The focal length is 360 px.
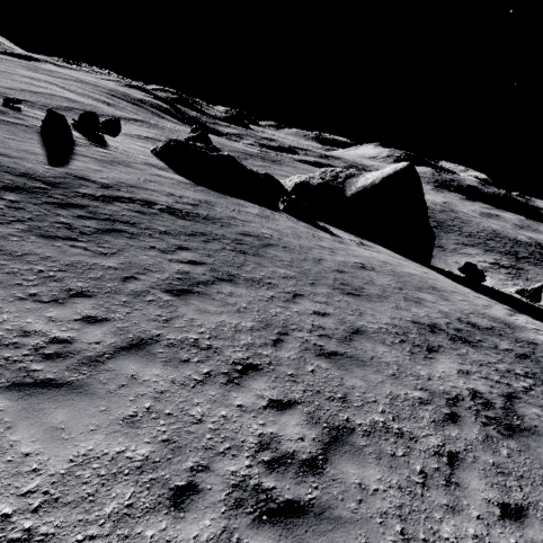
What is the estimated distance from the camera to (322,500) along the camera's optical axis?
5.20m

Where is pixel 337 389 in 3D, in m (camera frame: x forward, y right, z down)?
(7.53, 1.38, 2.44)

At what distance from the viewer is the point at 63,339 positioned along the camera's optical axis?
22.2ft

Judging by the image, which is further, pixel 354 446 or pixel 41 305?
pixel 41 305

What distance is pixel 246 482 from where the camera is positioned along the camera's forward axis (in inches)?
203

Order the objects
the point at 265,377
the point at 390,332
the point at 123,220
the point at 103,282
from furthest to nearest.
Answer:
1. the point at 123,220
2. the point at 390,332
3. the point at 103,282
4. the point at 265,377

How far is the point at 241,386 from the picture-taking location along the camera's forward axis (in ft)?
22.5

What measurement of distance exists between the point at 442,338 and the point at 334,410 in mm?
6022

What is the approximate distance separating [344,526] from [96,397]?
13.4ft

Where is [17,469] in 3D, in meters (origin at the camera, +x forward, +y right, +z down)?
(4.53, -3.06, 2.38)

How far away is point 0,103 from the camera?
2547 centimetres

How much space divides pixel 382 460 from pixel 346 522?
1.44 metres

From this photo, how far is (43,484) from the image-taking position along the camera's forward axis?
14.6ft

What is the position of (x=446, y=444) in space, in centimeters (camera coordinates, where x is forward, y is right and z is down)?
(690, 336, 330)

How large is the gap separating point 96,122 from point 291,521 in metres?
28.4

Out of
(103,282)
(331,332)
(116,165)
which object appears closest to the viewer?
(103,282)

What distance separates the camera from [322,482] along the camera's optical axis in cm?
547

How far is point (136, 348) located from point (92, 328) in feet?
3.34

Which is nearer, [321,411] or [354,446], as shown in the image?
[354,446]

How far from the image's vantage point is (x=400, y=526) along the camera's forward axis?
5156 millimetres

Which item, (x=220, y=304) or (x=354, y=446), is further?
(x=220, y=304)

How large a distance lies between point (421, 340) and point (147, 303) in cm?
779

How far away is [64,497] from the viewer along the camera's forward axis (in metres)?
4.38
